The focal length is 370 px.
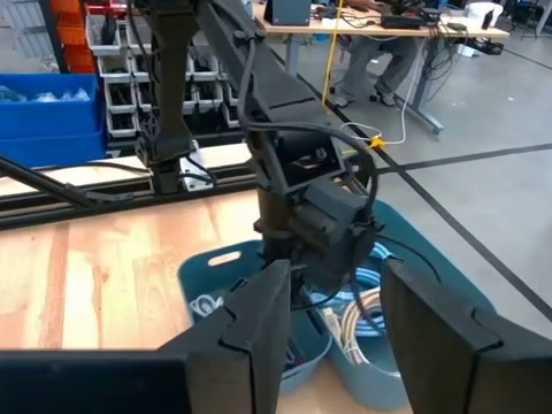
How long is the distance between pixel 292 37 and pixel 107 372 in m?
2.728

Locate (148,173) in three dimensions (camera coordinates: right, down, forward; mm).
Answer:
(-259, -70, 780)

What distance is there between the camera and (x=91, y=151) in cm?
222.5

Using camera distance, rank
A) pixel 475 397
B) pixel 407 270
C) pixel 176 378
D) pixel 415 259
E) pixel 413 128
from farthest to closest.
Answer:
pixel 413 128
pixel 415 259
pixel 407 270
pixel 475 397
pixel 176 378

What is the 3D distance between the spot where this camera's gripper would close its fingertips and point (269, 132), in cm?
23.5

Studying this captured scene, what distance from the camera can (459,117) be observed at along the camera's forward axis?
341.5 cm

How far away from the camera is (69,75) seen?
228.8 centimetres

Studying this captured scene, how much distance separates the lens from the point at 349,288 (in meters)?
0.519

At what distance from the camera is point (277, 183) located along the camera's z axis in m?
0.335

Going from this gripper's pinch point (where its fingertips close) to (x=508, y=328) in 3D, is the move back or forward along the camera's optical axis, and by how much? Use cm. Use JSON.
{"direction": "back", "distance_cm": 4.6}

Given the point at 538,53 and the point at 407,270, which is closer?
the point at 407,270

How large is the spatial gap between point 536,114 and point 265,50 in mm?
4305

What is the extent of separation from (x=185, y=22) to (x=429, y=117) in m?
3.131

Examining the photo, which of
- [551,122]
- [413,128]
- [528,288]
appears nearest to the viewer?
[528,288]

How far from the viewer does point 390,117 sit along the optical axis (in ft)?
10.674

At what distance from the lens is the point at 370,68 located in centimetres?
376.2

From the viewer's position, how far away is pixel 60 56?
7.821 ft

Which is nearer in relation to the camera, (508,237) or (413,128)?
(508,237)

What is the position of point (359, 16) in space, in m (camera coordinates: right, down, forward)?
(0.596, -1.353, 2.611)

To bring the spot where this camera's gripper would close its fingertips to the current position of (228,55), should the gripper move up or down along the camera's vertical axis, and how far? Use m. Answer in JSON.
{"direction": "up", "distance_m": 0.164}

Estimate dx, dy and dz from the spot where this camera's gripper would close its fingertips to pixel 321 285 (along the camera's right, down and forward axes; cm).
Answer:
(3.1, 6.2, 27.5)

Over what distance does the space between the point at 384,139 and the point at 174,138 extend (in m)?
2.561

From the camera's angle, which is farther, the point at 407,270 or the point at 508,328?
the point at 407,270

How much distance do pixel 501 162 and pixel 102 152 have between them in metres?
2.859

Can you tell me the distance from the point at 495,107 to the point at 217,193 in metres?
3.897

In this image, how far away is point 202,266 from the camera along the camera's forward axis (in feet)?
1.736

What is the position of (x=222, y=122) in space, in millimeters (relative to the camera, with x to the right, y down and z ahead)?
(-350, -560, 2496)
